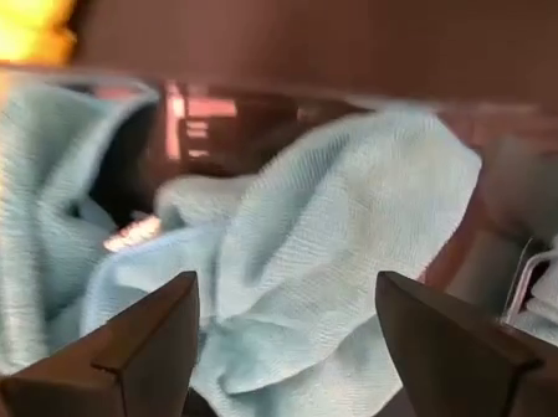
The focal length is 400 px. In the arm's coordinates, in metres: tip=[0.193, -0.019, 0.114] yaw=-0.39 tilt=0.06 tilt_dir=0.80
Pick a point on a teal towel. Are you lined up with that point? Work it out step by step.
Teal towel: at (323, 261)
Where the gripper would land: (275, 238)
Gap right in the picture ≈ 0.019 m
Gap up in the picture ≈ -0.009 m
Picture right, in the arm's axes = (cos(yaw), sin(yaw)) = (cos(-0.39), sin(-0.39)) = (0.925, -0.380)
Picture up, in the arm's axes = (-sin(yaw), cos(yaw)) = (0.380, 0.925)
Move = gap right * picture right + gap up * picture up = 0.019 * (0.925, -0.380) + (-0.009) * (0.380, 0.925) = (0.014, -0.016) m
Target = tip + move = (0.193, -0.019) + (0.014, -0.016) = (0.207, -0.035) m
Distance to move = sqrt(0.014^2 + (-0.016)^2) = 0.021 m
Lined up (within 0.02 m)? 0.021 >= 0.02, so no
